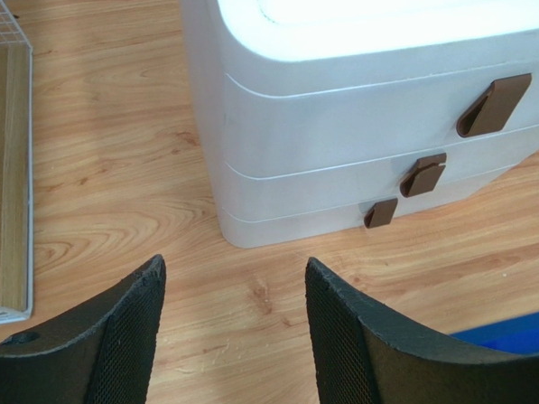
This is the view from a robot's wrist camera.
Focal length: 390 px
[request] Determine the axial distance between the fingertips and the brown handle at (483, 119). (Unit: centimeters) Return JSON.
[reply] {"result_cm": 8.6}
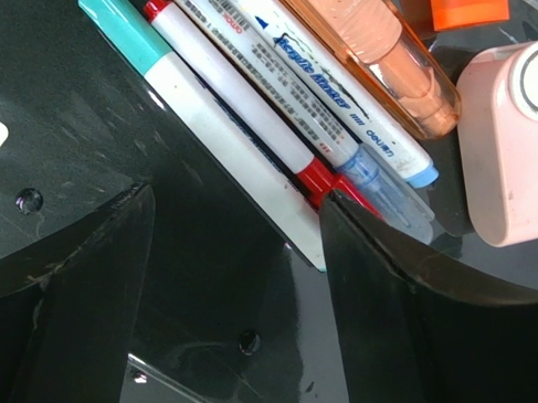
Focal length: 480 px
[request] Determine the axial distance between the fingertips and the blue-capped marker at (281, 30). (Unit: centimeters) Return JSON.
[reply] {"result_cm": 4.3}
